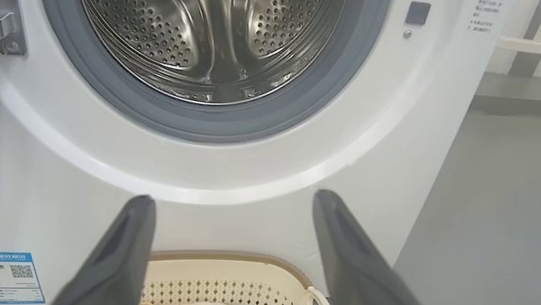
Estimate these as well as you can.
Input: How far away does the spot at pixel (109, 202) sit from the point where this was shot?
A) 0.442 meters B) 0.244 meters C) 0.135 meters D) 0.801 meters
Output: A
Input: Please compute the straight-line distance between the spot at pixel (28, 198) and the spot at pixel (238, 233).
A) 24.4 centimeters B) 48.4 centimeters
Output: A
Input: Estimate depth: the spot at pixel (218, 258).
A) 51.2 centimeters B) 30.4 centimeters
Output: A
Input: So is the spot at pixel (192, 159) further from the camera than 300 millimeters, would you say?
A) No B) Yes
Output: B
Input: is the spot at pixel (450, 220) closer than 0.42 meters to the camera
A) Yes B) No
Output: B
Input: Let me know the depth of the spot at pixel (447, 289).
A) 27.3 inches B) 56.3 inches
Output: A
